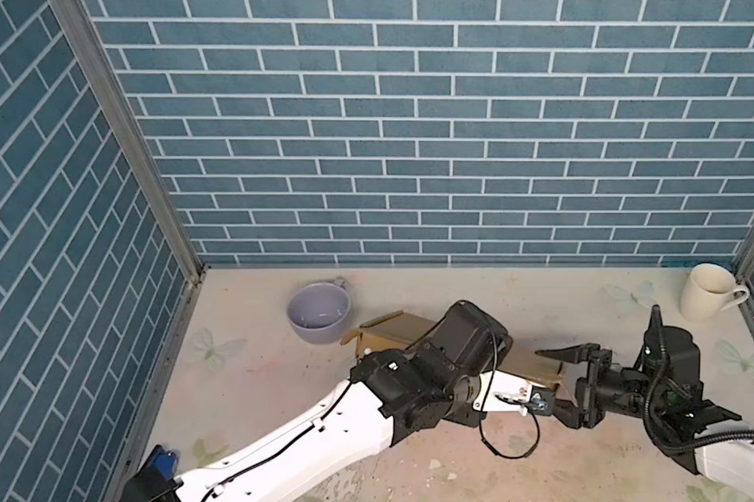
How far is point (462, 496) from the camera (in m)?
0.917
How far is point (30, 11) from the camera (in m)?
0.804
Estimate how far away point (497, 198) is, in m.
1.143
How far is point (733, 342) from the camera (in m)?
1.122
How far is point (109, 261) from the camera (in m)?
0.980
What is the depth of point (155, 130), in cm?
102.3
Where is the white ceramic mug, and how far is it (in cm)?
(708, 289), 109.2 cm
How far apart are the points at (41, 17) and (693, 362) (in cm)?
100.2
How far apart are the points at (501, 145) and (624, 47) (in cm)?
25.5
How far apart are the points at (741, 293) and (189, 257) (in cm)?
111.9
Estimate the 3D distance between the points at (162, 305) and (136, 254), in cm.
13.5
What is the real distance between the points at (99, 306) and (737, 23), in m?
1.112
